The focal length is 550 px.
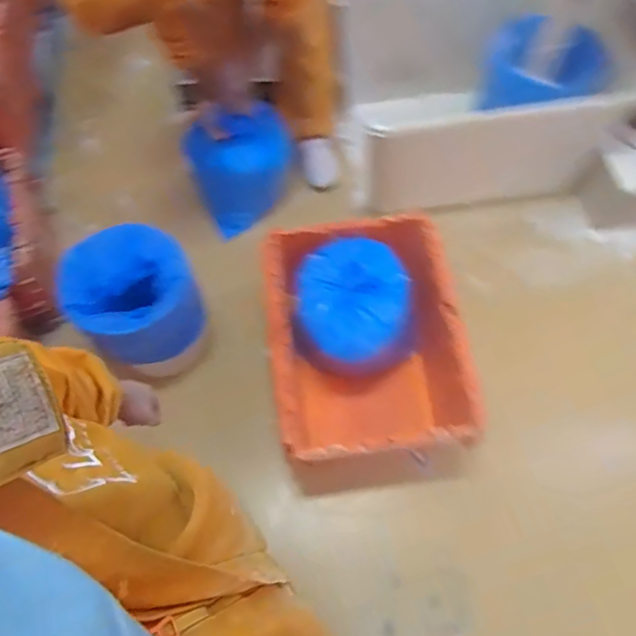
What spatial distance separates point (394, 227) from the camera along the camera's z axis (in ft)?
4.74

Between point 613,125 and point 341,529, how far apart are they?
4.672 feet

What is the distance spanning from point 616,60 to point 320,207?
100.8 cm

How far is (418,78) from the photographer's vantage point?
195.0cm

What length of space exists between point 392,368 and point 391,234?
394 millimetres

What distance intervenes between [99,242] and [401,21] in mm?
1226

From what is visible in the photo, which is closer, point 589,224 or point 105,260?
point 105,260

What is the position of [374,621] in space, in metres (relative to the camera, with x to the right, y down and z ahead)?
(0.143, 0.772, 1.395)

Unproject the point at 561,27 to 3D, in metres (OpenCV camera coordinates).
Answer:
(0.722, -0.863, 1.626)

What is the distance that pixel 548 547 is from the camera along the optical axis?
6.481ft

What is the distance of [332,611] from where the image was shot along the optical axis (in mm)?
1408

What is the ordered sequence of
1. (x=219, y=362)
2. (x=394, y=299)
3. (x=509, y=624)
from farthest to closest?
(x=509, y=624)
(x=219, y=362)
(x=394, y=299)

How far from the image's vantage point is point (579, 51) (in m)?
1.64

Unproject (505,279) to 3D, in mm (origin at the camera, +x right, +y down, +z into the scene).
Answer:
(663, -137, 1939)

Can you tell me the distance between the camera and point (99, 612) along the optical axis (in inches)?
4.09

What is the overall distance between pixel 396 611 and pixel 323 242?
97.3cm

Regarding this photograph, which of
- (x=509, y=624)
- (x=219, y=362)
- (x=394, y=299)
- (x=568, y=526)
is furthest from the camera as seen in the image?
(x=568, y=526)

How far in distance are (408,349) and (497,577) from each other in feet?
3.16

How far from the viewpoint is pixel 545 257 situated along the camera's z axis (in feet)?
6.25

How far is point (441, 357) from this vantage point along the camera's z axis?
139.1cm

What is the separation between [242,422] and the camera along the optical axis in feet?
4.82

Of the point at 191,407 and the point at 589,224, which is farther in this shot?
the point at 589,224
